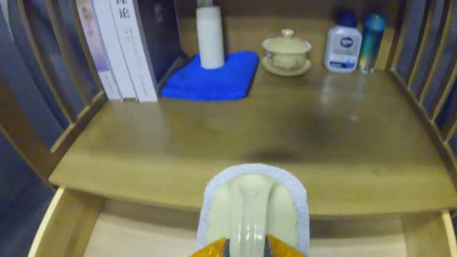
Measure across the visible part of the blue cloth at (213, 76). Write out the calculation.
Real size ≈ 13.7 cm
Endpoints: (169, 80), (253, 74)
Size in the image = sqrt((253 - 169)^2 + (80 - 74)^2) = 84 px
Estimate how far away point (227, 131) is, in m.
0.328
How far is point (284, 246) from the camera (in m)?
0.122
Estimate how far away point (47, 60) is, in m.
0.240
